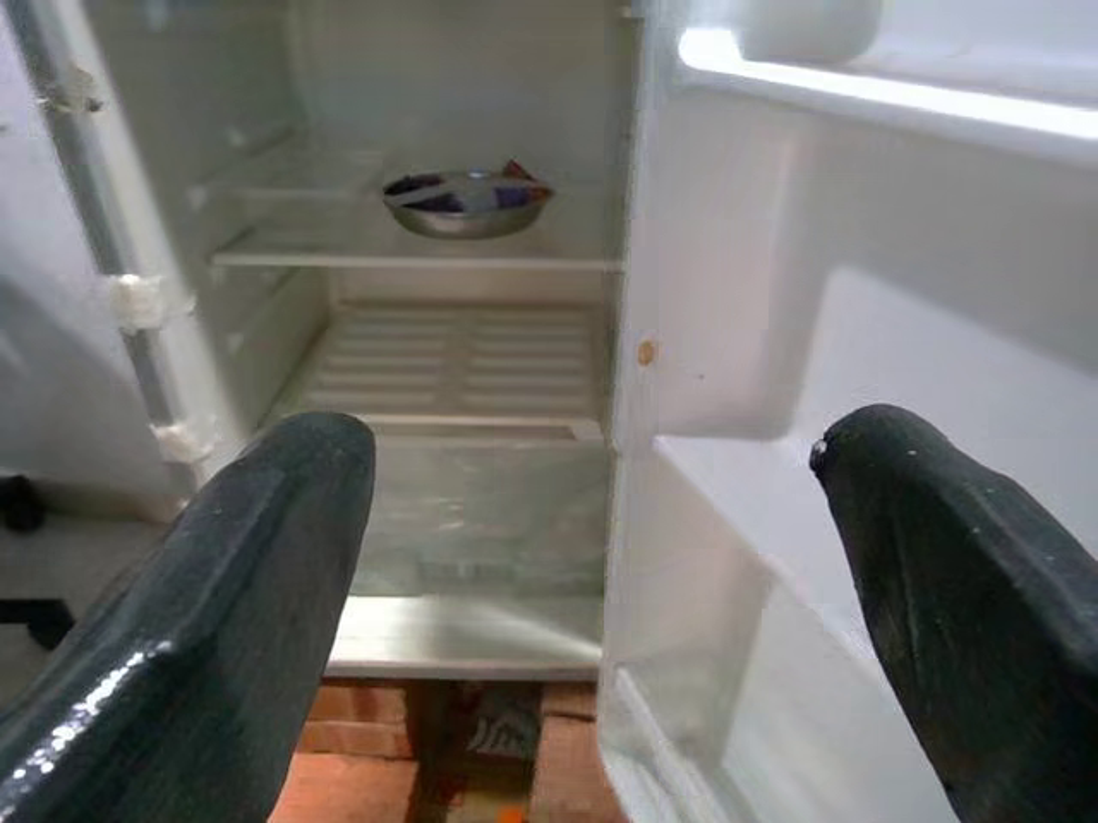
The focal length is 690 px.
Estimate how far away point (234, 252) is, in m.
0.552
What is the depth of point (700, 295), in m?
0.349
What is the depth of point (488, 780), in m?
0.832
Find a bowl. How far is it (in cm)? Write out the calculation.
Pixel: (465, 201)
Edges: (392, 214), (553, 193)
Apparent size = √((553 - 392)² + (214 - 193)²) = 162 px
True size ≈ 14.5 cm
Depth = focal length · true size / apparent size = 690 · 14.5 / 162 = 61.8 cm
